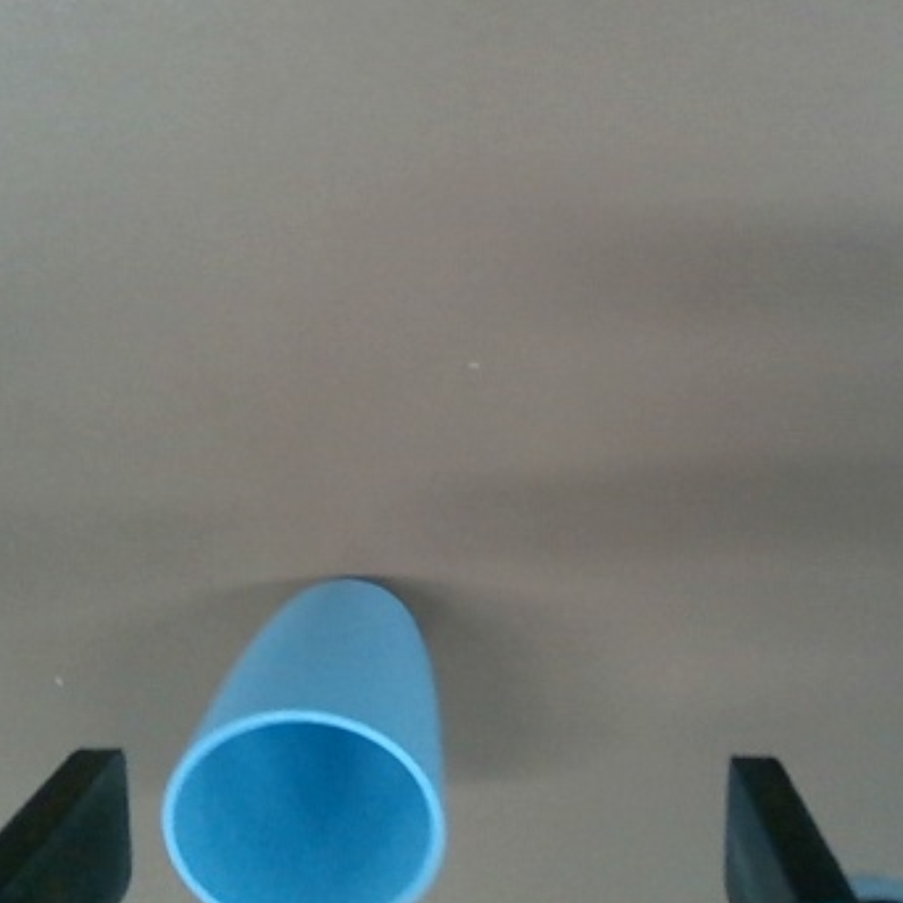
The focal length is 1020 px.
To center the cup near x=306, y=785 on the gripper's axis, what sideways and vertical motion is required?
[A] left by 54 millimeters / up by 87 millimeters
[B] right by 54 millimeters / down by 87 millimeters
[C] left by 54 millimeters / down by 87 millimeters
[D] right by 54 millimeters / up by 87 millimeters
[C] left by 54 millimeters / down by 87 millimeters
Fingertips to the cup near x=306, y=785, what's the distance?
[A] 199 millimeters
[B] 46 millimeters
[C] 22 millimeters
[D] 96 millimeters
[A] 199 millimeters
